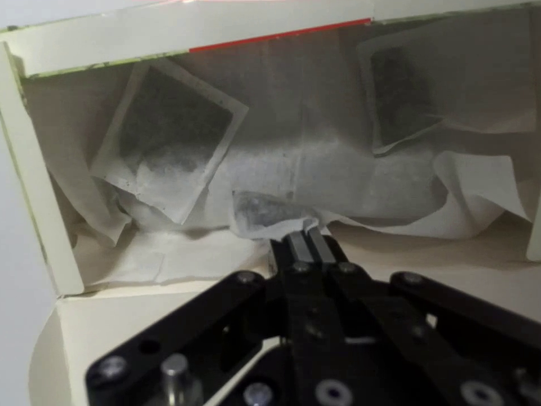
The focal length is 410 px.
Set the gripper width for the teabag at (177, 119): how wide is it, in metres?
0.06 metres
